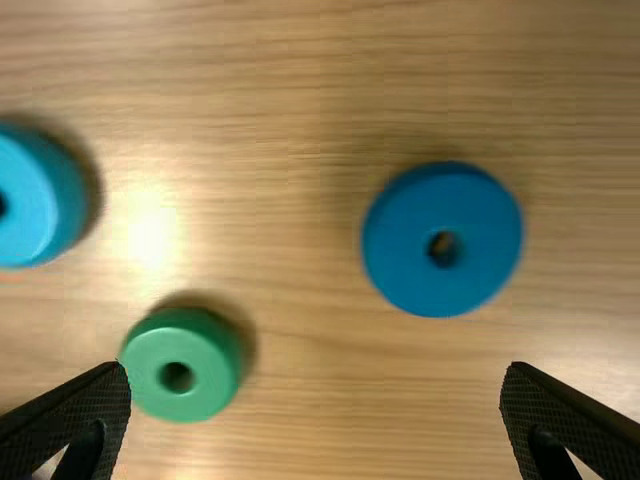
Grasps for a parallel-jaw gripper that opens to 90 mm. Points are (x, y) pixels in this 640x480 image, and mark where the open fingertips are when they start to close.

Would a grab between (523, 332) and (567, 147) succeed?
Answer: No

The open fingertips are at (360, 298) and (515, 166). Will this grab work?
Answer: Yes

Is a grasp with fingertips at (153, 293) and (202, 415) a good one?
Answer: Yes

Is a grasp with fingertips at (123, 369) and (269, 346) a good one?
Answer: Yes

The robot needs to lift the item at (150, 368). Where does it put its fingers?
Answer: [[114, 319], [260, 386]]

